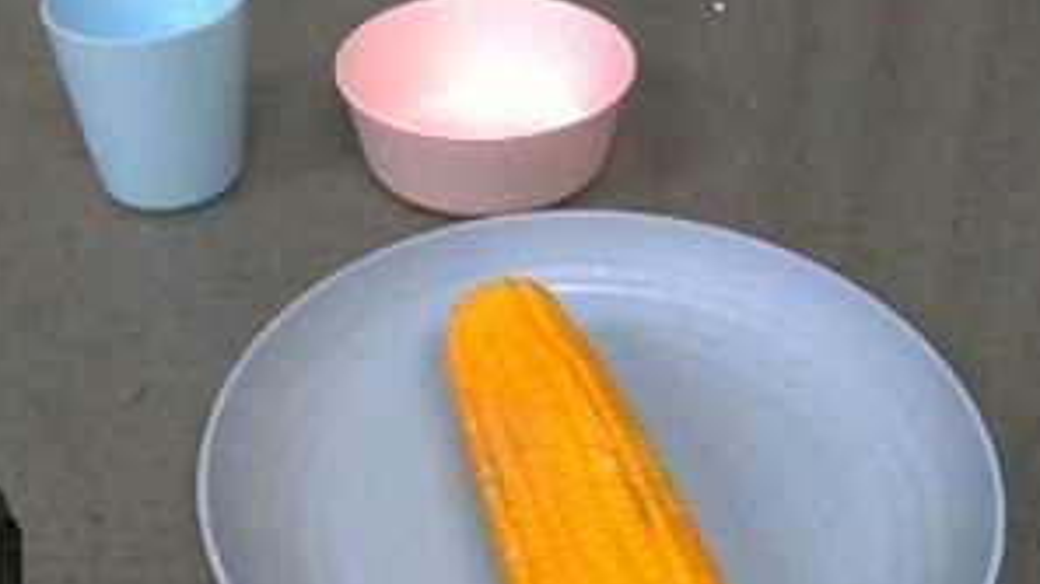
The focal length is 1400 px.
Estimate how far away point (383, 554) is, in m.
0.399
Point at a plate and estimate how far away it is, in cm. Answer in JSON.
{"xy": [828, 473], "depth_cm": 42.2}
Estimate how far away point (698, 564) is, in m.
0.347
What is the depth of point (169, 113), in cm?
52.5
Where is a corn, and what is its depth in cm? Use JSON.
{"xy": [590, 501], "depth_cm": 36.2}
